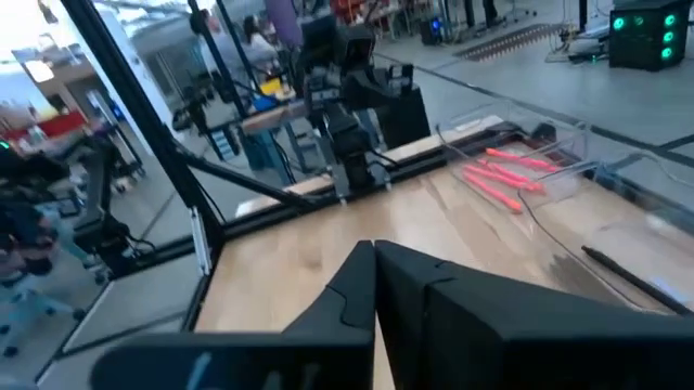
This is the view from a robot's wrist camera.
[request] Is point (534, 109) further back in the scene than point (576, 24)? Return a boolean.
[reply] false
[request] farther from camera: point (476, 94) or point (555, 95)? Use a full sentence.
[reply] Between point (476, 94) and point (555, 95), the more distant from the lens is point (476, 94).
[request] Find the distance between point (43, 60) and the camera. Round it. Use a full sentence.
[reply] Looking through the camera, point (43, 60) is about 13 ft away.
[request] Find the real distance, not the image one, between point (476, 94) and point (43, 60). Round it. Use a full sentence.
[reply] The segment joining point (476, 94) and point (43, 60) has a length of 16 ft.
